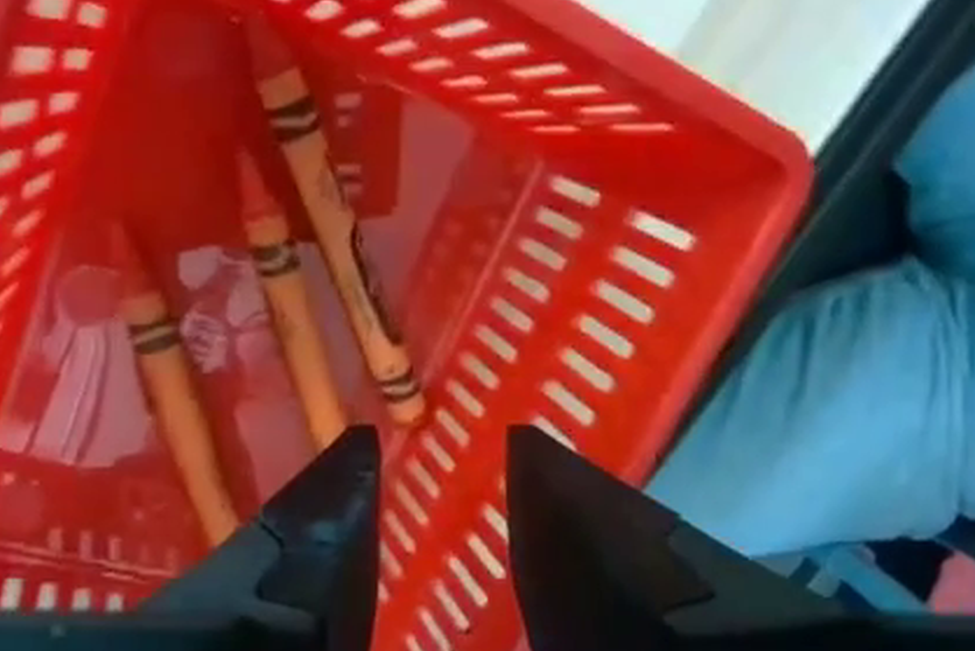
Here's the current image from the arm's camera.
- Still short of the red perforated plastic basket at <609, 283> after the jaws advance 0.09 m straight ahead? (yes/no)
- No
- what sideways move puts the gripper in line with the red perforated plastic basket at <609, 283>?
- 1.3 in to the right to line up with the red perforated plastic basket at <609, 283>.
